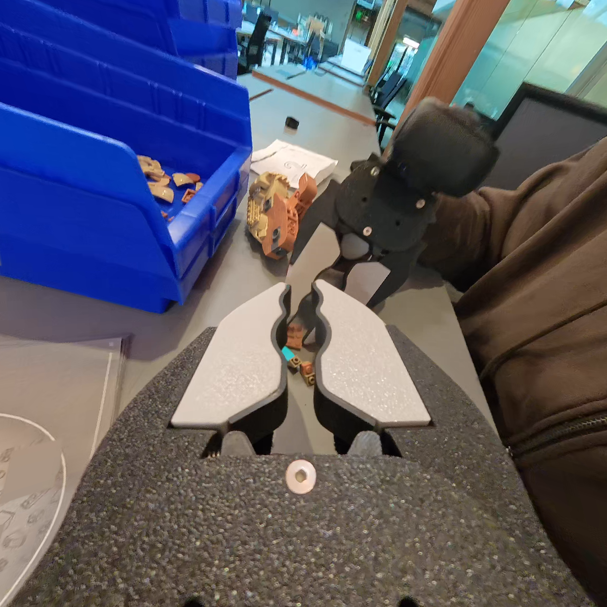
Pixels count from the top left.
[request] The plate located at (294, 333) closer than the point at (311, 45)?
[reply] yes
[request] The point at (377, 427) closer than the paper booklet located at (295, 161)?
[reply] yes
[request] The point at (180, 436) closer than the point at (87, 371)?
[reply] yes
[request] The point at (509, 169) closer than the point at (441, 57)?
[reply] yes
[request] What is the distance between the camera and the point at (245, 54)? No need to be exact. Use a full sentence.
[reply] Measured from the camera, the point at (245, 54) is 312 centimetres away.
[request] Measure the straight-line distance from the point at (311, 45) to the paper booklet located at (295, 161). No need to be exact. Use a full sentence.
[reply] A string stretched from the point at (311, 45) to the paper booklet located at (295, 161) would measure 647 centimetres.
